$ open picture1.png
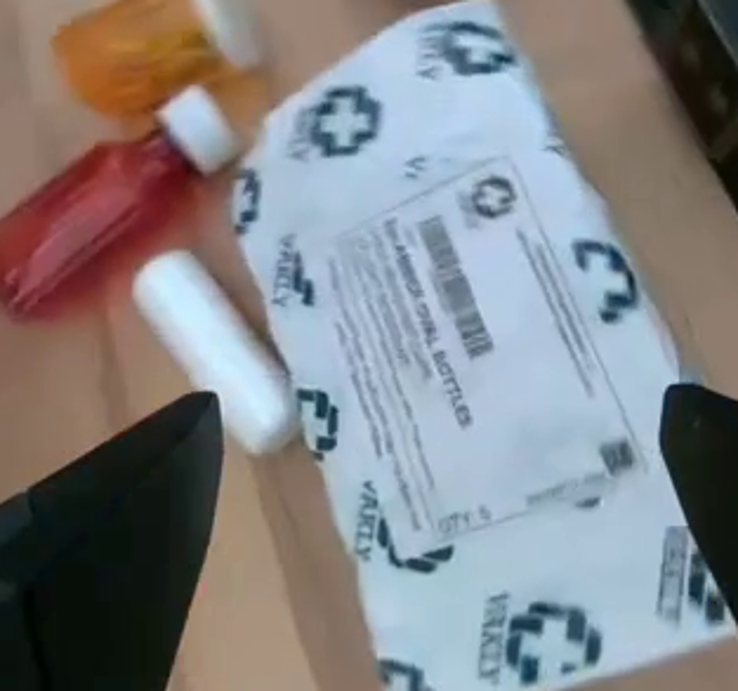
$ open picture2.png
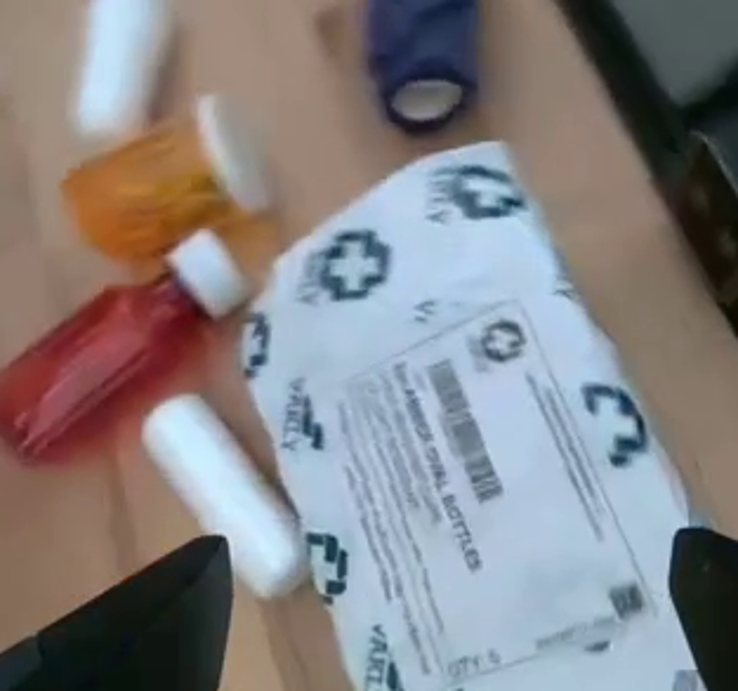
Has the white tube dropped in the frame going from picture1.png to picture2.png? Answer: yes
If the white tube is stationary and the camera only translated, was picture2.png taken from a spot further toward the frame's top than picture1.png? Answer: yes
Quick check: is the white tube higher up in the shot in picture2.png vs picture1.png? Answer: no
